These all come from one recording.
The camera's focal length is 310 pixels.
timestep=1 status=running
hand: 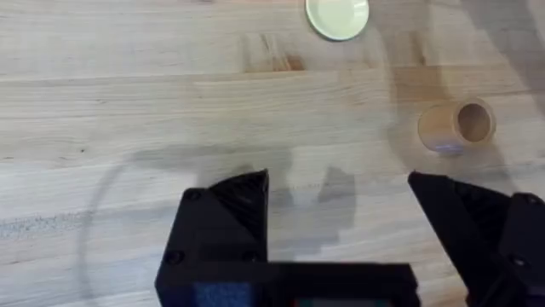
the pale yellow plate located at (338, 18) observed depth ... 14.9 in.
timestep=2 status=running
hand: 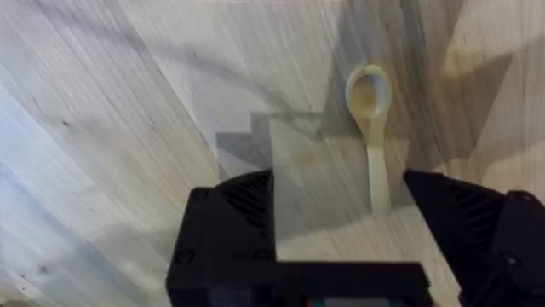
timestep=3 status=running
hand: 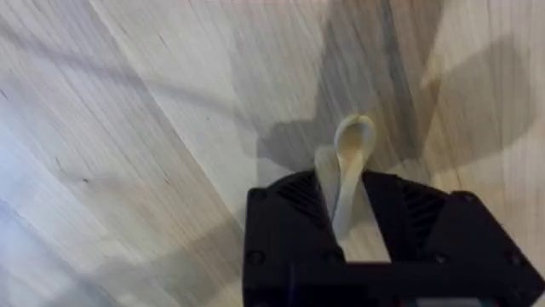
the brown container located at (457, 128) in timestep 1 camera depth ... 13.6 in.
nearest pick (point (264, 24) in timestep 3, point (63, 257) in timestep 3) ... Point (264, 24) in timestep 3.
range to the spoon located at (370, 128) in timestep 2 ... 7.3 in.
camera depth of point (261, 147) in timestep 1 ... 14.2 in.
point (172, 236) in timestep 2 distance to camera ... 9.7 in.
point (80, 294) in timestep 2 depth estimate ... 11.6 in.
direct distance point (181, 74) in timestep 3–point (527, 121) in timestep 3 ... 8.2 in.
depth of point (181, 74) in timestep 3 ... 6.8 in.
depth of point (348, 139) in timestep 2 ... 7.6 in.
